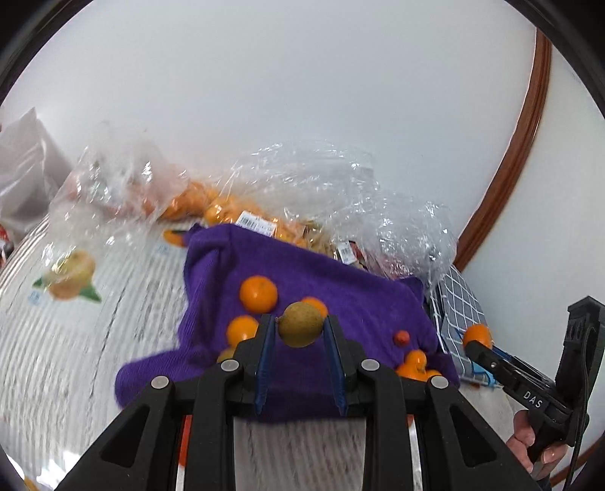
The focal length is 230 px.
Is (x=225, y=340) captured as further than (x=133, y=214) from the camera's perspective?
No

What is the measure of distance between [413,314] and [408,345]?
0.070m

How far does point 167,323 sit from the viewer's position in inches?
7.10

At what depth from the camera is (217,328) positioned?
0.655 feet

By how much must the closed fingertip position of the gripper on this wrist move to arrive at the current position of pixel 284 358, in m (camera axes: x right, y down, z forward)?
(-0.013, 0.056, 0.076)

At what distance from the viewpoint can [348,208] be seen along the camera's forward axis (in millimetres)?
408

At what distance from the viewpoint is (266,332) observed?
10.0 cm

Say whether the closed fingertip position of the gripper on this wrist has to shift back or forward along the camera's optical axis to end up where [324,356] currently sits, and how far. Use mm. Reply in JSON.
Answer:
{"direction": "forward", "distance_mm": 99}

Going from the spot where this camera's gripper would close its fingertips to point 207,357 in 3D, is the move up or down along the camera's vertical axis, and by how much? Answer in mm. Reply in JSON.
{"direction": "down", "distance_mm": 35}

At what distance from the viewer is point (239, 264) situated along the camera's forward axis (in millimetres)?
283

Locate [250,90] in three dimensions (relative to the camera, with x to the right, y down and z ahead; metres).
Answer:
(-0.081, -0.287, 0.305)

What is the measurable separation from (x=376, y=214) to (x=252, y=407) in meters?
0.409

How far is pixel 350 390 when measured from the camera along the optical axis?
71mm

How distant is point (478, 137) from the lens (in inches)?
16.65

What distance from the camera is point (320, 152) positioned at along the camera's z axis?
1.033ft

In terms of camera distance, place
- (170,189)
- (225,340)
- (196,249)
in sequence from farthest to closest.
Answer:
1. (170,189)
2. (196,249)
3. (225,340)

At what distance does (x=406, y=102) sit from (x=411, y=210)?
244 millimetres

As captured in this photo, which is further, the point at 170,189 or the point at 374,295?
the point at 374,295

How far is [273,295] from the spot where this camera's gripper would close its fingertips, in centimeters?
10.7

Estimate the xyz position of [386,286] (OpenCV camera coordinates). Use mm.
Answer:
(145, 41, 367)

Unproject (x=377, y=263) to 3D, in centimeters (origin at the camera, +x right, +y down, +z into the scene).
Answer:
(13.9, 0.2, 39.8)

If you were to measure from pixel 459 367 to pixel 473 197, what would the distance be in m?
0.529

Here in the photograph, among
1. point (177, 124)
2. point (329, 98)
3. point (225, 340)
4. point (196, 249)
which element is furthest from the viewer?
point (329, 98)

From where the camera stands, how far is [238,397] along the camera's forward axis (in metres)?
0.067

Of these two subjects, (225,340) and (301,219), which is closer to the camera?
(225,340)

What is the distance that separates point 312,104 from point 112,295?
1.340 feet

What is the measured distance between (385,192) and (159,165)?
369 millimetres
